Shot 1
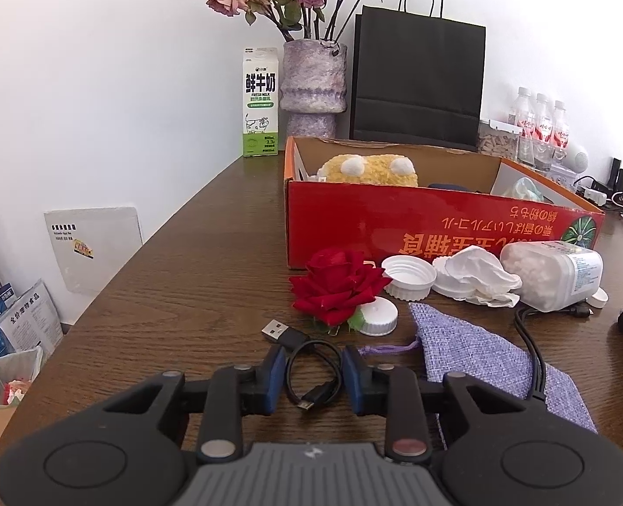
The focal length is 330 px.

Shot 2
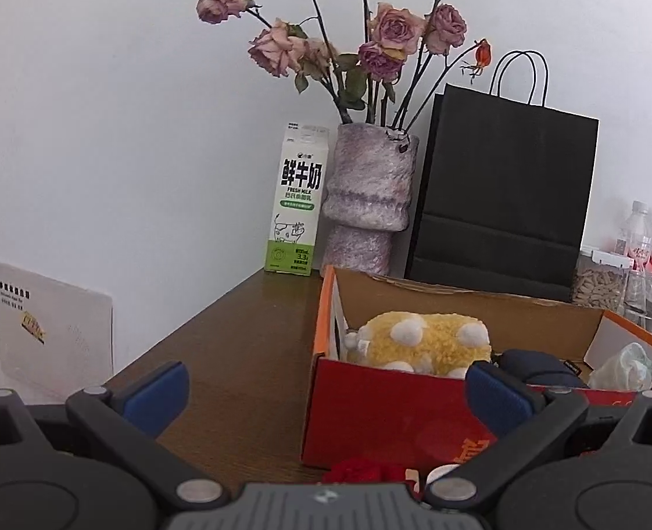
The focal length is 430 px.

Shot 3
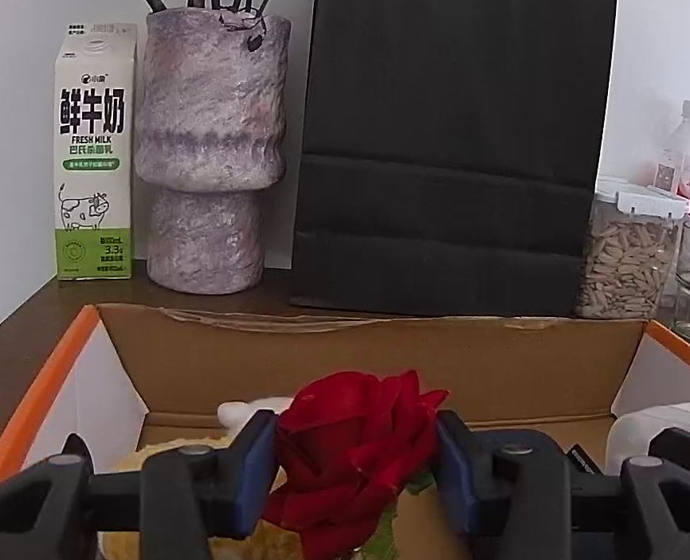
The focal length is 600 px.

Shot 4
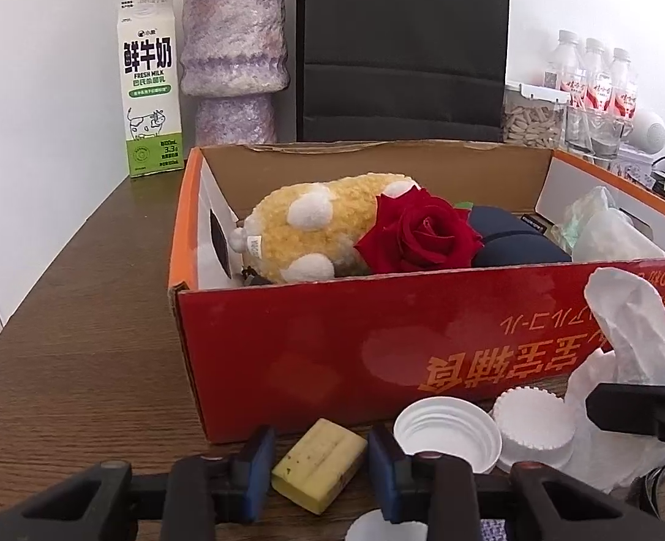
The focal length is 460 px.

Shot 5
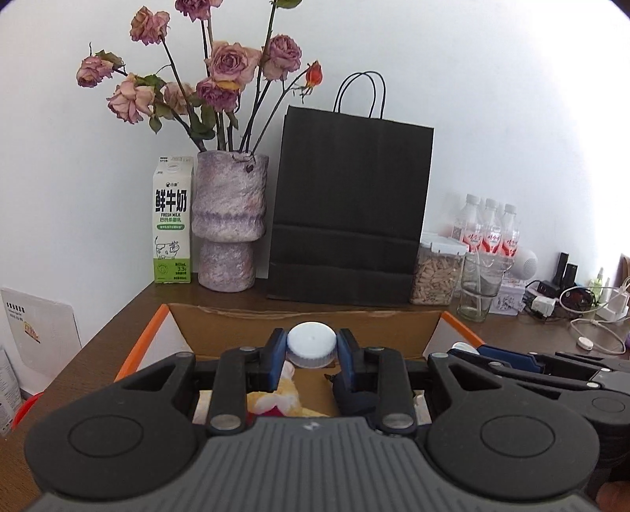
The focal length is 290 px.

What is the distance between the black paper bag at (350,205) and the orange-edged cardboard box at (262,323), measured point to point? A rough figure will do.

approximately 26 cm

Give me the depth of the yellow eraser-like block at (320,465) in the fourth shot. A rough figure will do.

approximately 14 cm

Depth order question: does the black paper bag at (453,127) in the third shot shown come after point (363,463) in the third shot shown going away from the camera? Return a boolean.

true

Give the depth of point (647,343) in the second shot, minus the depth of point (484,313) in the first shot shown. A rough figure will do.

13 cm

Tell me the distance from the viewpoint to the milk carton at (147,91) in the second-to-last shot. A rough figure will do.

approximately 50 cm

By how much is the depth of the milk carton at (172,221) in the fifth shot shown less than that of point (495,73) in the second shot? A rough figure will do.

16 cm

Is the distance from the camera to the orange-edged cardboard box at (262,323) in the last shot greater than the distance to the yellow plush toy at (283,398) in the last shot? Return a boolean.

true

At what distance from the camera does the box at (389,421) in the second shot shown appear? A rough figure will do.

approximately 22 cm

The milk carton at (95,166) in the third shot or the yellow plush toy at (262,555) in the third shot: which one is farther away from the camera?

the milk carton

